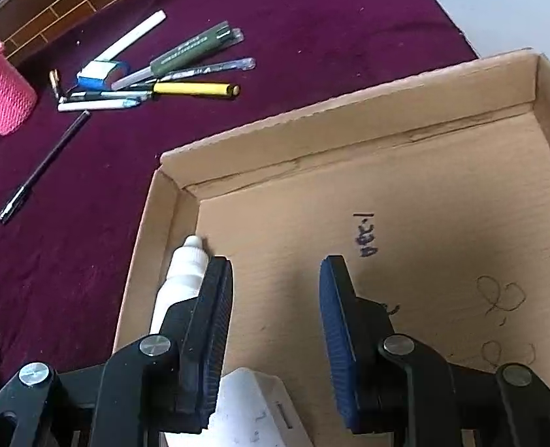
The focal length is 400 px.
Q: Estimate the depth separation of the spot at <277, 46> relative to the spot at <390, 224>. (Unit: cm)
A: 11.4 cm
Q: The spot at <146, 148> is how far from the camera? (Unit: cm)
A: 29.3 cm
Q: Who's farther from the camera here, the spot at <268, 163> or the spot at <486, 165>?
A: the spot at <268, 163>
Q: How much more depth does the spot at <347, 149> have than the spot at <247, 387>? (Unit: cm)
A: 5.3 cm
